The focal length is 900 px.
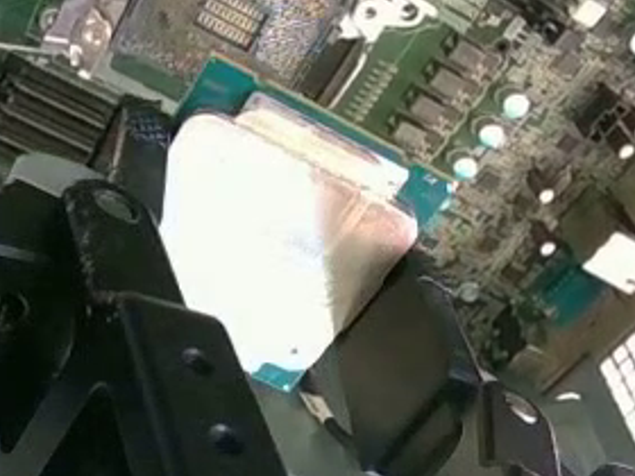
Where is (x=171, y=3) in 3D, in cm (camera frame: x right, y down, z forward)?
(-4.4, -7.0, 26.9)

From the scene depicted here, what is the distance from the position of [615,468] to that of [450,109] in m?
0.20

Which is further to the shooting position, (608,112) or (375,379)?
(608,112)

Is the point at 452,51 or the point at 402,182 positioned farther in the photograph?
the point at 452,51

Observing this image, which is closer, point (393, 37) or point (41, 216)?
point (41, 216)

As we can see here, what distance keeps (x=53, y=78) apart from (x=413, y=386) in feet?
0.63

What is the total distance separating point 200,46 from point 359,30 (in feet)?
0.16

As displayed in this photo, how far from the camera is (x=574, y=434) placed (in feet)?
0.99

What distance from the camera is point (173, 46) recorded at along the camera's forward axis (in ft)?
0.91

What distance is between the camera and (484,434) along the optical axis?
11.3cm

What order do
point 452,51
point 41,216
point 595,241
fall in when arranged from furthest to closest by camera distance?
point 595,241, point 452,51, point 41,216

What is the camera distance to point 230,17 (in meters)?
0.27

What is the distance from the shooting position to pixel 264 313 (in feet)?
0.50

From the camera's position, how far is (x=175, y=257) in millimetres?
143

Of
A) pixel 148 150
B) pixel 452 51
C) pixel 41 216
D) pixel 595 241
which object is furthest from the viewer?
pixel 595 241

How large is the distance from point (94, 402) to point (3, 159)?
0.23m

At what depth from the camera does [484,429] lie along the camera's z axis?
11.4cm

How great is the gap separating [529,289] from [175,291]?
0.27 m

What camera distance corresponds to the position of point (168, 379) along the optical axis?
0.260ft

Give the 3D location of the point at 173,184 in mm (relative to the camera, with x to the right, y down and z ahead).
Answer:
(-22, -8, 136)

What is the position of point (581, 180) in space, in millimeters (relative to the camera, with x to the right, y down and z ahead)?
(89, -19, 320)

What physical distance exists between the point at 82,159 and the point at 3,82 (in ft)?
0.13

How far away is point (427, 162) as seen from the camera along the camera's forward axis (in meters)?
0.31
